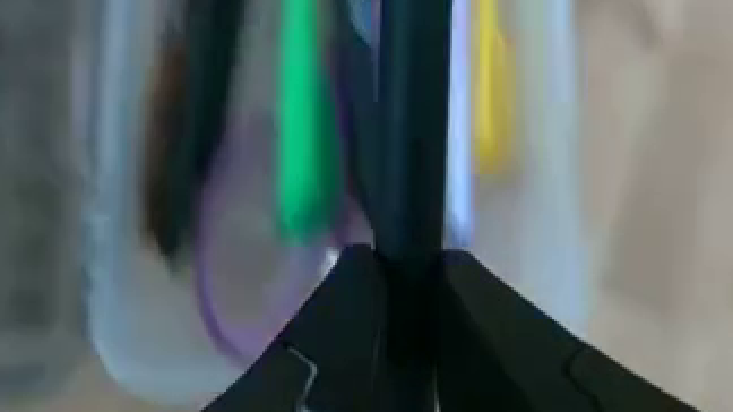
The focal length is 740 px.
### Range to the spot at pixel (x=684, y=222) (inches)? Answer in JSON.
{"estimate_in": 10.1}

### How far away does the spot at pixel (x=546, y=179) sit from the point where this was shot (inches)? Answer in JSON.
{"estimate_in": 9.9}

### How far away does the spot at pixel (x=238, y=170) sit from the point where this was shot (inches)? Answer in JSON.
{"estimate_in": 9.2}

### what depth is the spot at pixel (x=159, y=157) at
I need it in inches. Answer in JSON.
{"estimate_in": 9.0}

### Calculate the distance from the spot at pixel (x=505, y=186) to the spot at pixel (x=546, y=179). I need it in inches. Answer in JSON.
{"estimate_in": 0.6}

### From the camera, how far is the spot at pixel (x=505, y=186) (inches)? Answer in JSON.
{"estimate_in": 9.8}

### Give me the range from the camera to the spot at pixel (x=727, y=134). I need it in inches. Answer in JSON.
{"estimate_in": 10.3}

